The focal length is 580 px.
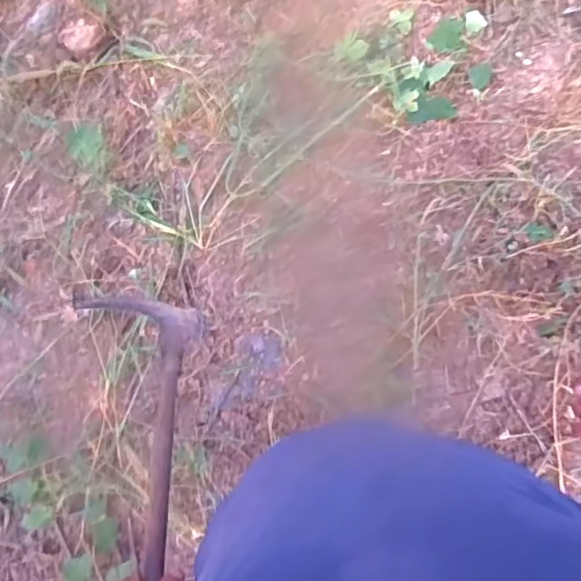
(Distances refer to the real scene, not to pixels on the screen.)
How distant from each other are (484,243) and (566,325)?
0.250 m

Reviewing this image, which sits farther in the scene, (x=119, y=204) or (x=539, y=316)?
(x=119, y=204)

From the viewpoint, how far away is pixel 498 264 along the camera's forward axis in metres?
1.339

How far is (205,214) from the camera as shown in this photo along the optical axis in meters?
1.405

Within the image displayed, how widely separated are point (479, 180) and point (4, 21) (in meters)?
1.278

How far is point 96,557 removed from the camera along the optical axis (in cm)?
124.4

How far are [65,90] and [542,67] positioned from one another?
120.8cm

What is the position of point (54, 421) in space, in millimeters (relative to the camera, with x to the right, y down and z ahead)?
(-530, 291, 1321)

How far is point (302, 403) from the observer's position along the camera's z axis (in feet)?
4.413

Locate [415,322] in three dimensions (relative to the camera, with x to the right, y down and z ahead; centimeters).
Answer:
(28.2, 7.0, 132.1)

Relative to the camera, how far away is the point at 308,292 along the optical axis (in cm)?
130.2

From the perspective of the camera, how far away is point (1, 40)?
1.462m

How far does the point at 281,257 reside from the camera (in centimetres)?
136.3

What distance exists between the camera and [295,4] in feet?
4.847

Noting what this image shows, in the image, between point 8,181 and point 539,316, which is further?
point 8,181

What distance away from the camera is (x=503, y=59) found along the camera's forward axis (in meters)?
1.444

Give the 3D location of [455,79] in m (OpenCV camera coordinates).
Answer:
(0.417, -0.531, 1.429)

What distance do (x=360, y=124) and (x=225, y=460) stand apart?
2.718ft

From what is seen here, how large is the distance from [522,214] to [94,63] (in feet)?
3.615

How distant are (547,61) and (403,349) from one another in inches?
32.42
